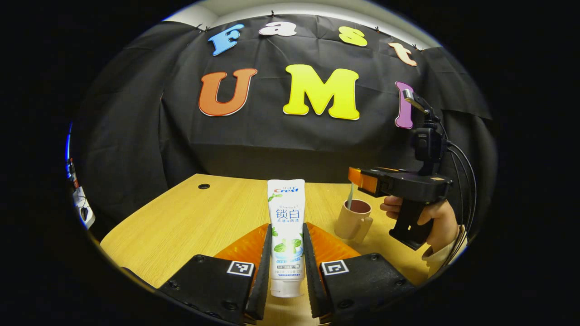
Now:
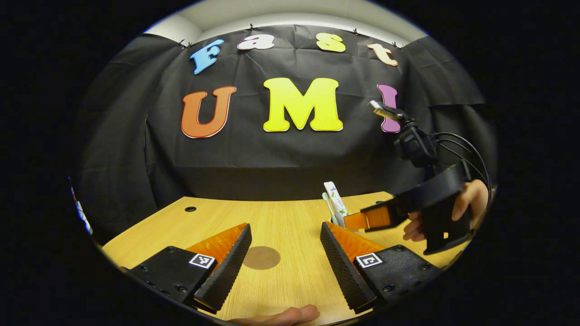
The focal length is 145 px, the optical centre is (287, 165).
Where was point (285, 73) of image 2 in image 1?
[307, 60]
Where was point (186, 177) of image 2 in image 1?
[200, 154]
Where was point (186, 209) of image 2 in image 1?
[199, 186]
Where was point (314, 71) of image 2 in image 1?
[336, 62]
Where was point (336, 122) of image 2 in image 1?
[353, 112]
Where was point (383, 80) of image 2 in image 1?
[401, 78]
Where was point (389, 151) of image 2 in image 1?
[399, 144]
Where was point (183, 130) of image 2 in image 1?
[201, 108]
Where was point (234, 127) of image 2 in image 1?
[253, 107]
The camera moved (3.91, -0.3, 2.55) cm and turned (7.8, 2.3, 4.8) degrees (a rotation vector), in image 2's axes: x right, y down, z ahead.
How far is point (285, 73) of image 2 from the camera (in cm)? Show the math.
Same point in image 1: (307, 60)
Lens distortion: too large to triangulate
Depth ~ 54.4 cm
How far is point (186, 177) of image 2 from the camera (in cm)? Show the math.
Same point in image 1: (200, 154)
Lens distortion: too large to triangulate
Depth ~ 55.8 cm
